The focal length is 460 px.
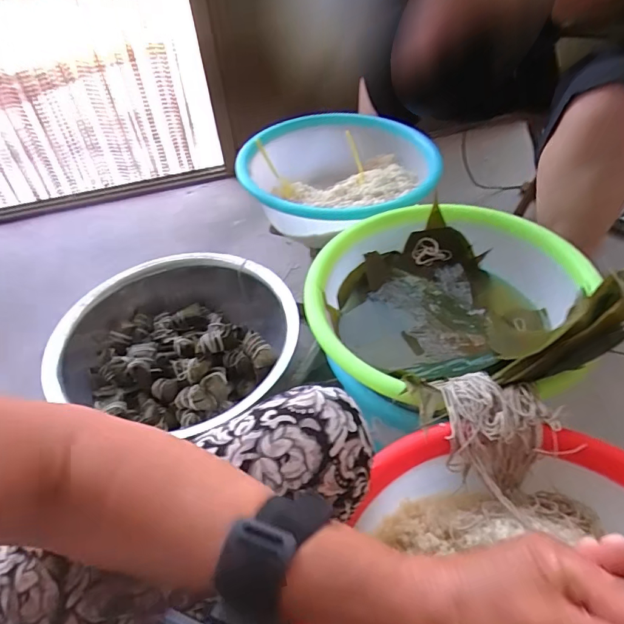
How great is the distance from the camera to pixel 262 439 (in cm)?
32.1

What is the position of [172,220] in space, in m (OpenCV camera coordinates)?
(-0.426, -0.279, 1.402)

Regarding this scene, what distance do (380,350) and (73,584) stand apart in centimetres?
47.2

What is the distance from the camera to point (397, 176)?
909 millimetres

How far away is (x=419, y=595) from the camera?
22.0 cm

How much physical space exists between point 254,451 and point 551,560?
184 mm

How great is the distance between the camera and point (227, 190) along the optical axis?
144.5 centimetres

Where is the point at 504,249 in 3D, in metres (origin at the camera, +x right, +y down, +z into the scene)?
(0.304, -0.099, 0.725)

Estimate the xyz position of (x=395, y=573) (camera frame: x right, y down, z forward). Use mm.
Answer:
(41, 130, 227)

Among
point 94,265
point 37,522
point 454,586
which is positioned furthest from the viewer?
point 94,265

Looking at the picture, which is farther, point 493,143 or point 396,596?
point 493,143

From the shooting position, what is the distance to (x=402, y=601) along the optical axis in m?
0.221

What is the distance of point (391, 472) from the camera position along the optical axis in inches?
17.20

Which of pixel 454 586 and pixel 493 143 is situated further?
pixel 493 143

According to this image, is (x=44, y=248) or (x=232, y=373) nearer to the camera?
(x=232, y=373)

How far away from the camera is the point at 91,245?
1342mm

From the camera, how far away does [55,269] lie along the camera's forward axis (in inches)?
52.37

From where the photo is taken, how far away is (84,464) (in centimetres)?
25.5

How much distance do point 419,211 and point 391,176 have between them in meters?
0.204

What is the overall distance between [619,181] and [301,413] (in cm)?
70.6

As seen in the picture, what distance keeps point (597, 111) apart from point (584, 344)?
1.398 feet

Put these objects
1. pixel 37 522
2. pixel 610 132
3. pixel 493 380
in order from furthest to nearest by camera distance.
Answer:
pixel 610 132, pixel 493 380, pixel 37 522

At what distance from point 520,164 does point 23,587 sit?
151.9 centimetres
